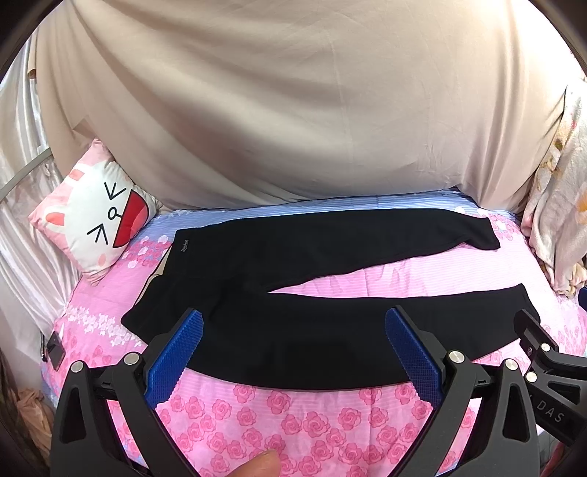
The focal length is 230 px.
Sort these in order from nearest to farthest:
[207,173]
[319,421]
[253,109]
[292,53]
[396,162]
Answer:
[319,421], [292,53], [253,109], [396,162], [207,173]

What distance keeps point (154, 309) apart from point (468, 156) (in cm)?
83.0

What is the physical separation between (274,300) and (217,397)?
202 mm

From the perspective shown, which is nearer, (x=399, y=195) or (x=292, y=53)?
(x=292, y=53)

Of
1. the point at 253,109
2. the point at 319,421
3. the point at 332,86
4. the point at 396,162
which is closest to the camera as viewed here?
the point at 319,421

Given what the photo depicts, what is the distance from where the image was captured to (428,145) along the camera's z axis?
0.402 m

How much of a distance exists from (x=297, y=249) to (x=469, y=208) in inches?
20.37

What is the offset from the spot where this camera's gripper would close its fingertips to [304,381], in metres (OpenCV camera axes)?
(0.014, 0.168, 0.165)

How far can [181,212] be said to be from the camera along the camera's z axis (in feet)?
2.261

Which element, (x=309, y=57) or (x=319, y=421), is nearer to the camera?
(x=319, y=421)

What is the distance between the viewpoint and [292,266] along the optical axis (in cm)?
47.0

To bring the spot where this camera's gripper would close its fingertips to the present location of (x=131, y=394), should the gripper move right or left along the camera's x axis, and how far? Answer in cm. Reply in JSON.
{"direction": "left", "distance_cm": 5.2}

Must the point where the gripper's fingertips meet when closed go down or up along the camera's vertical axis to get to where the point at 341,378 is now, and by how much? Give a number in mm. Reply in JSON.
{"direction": "down", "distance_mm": 162}

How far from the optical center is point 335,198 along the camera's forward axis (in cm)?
61.1

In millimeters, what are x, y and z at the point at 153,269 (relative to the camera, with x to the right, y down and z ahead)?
(-382, 64, 522)

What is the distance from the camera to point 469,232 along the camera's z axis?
1.510 ft

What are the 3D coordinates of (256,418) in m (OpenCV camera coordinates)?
(-0.058, 0.256, 0.262)

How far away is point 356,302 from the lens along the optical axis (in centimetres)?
38.1

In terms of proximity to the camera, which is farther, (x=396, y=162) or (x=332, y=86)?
(x=396, y=162)

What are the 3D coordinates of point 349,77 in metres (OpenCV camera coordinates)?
(0.095, -0.296, 0.310)

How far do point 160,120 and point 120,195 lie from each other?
0.293 meters

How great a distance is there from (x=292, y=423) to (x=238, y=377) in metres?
0.113

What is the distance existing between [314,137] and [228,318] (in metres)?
0.381

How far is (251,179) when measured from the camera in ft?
1.787

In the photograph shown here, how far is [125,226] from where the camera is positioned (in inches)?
22.08

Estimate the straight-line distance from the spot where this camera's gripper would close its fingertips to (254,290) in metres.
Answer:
0.308

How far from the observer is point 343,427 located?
0.788ft
